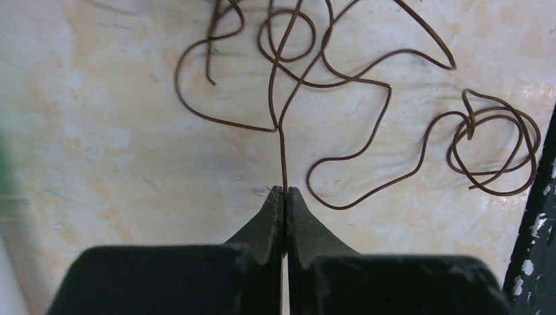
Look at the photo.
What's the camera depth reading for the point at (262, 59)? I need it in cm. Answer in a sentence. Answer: Its depth is about 15.4 centimeters.
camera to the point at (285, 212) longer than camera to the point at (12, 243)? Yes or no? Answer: No.
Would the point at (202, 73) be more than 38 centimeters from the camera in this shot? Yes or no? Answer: No.
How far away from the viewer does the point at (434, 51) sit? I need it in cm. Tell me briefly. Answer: 15.1 centimeters from the camera.
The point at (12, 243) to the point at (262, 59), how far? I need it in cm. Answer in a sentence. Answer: My estimate is 19.7 centimeters.
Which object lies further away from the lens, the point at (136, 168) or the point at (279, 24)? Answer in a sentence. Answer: The point at (136, 168) sits farther back.
